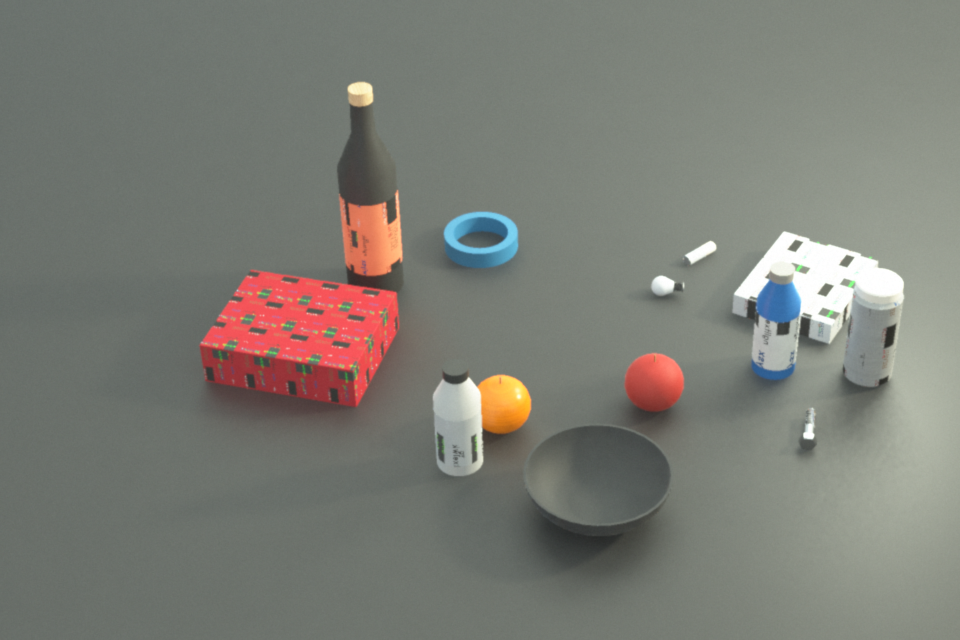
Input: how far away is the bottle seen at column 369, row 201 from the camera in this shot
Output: Around 220 centimeters
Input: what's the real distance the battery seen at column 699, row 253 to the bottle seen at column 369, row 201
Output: Around 46 centimeters
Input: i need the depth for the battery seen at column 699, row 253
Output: Around 233 centimeters
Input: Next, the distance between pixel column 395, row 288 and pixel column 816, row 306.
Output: Around 55 centimeters
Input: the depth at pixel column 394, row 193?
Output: Around 222 centimeters
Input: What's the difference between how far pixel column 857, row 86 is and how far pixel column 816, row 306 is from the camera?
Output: Around 50 centimeters
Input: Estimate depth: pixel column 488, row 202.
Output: Around 247 centimeters
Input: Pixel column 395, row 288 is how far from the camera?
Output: Around 230 centimeters
